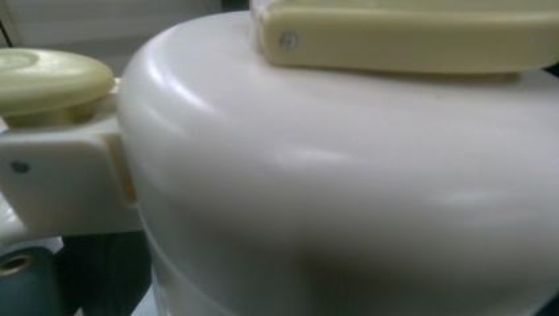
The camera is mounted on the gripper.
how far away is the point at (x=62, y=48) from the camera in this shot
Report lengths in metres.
The camera is 1.108 m from the point at (x=62, y=48).
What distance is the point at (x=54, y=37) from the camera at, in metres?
The depth is 1.083 m.
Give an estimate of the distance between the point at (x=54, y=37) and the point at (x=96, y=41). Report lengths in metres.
Close to 0.139 m.
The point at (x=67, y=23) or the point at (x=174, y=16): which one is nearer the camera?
The point at (x=67, y=23) is in front.
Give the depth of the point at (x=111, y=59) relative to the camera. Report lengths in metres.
1.222 m from the camera.
